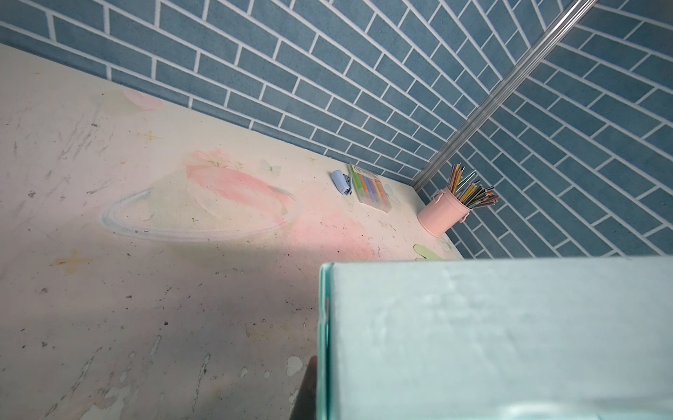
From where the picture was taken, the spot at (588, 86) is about 58.0 centimetres away.
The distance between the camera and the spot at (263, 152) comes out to 50.0 centimetres.
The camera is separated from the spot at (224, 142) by 44.8 centimetres.
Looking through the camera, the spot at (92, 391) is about 17.7 centimetres away.
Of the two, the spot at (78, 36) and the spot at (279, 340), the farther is the spot at (78, 36).
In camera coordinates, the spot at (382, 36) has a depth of 51.1 centimetres.
